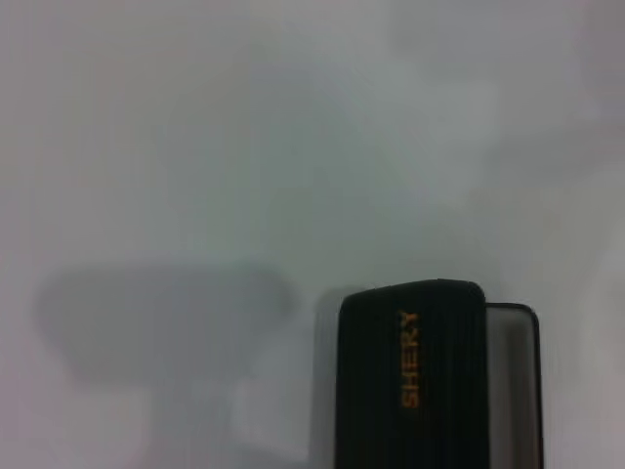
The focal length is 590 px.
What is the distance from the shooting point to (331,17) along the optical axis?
0.322m

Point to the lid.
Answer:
(439, 392)
